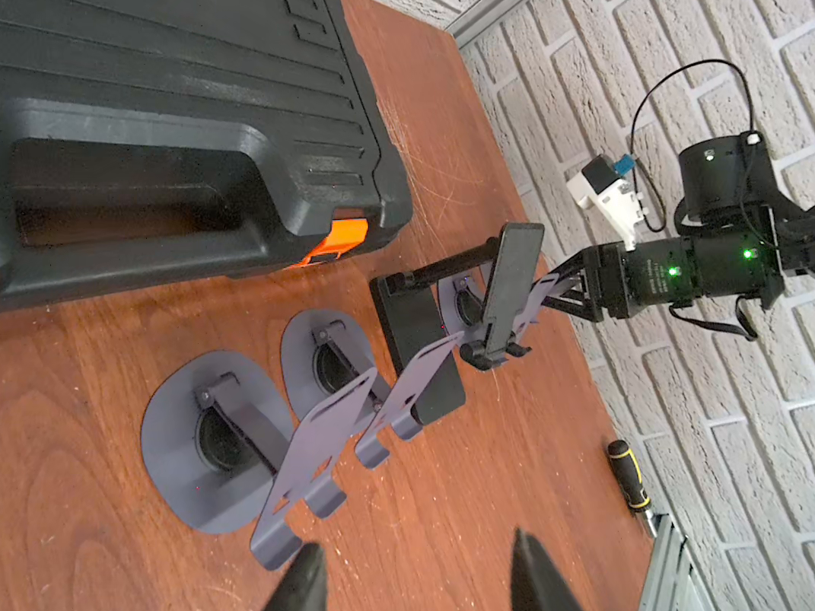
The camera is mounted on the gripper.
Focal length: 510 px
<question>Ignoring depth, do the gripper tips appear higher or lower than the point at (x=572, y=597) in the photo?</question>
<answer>The gripper tips are higher in the photo.</answer>
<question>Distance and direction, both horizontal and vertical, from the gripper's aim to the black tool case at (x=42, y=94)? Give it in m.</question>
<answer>0.140m left and 0.055m up to line up with the black tool case.</answer>
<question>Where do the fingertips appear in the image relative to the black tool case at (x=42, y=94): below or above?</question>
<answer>The fingertips appear below the black tool case at (x=42, y=94) in the image.</answer>
